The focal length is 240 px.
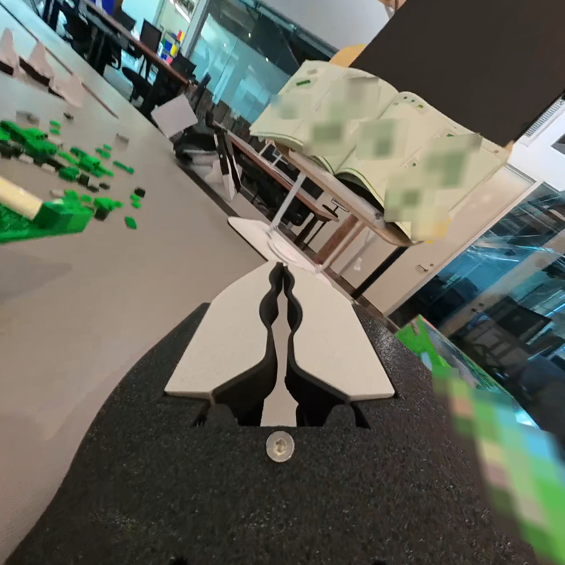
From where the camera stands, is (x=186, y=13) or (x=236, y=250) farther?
(x=186, y=13)

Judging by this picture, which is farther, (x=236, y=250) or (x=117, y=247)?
(x=236, y=250)

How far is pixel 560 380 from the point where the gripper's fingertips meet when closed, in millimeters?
4375

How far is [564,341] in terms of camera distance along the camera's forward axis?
3.949m

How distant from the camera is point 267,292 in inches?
3.95

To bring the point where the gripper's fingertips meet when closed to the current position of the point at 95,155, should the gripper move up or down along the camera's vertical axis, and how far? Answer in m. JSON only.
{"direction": "up", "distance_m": 0.160}

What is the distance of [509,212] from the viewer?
3.165 m

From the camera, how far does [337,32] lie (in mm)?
3414

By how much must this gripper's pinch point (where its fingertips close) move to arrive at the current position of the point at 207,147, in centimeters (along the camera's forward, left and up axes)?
(38.0, 16.5, 28.9)

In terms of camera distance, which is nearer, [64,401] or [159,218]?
[64,401]

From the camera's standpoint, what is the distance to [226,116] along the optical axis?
4.528m

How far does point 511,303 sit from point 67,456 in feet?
17.079

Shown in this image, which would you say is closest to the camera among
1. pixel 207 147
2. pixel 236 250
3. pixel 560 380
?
pixel 236 250

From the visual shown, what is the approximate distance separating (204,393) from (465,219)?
3.994 metres

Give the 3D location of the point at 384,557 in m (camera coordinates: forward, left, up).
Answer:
(0.037, -0.016, -0.043)

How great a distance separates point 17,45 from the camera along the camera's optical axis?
0.537 meters

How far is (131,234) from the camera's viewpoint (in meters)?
0.242

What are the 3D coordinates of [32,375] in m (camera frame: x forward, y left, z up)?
(0.116, 0.122, -0.045)

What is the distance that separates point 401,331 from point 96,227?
1.735ft

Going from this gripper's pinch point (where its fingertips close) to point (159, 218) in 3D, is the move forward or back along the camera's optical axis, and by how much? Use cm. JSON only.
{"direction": "forward", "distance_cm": 15.4}

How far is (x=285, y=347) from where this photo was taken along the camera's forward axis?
0.258 meters

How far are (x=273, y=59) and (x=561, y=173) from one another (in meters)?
4.332

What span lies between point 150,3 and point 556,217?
24.726 feet

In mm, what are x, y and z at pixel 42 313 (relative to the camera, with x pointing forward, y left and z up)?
(139, 141, -18)

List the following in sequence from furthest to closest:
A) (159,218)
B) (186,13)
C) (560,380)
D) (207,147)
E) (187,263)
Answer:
(186,13) → (560,380) → (207,147) → (159,218) → (187,263)

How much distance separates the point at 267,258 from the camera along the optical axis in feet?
1.352

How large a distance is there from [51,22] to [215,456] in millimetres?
5349
